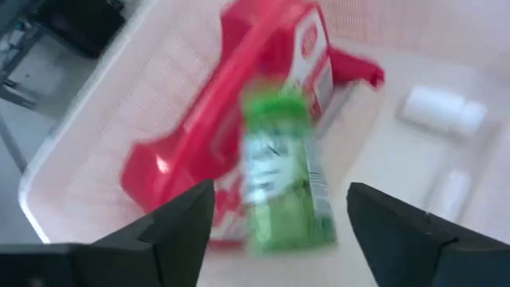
Prompt: Q: how far are the fingertips from the red first-aid case @ (231, 119)?
(1) 6.4 cm (2) 3.4 cm (3) 22.8 cm (4) 12.1 cm
Response: (4)

Prompt: How far should the end effector advance along its axis to be level with the small white bottle @ (441, 112)?
(1) 34.1 cm (2) 19.5 cm
Response: (2)

Prompt: Tell me which way, left or right, the TCP should go for the small white bottle @ (441, 112).
(1) left (2) right
Response: (2)

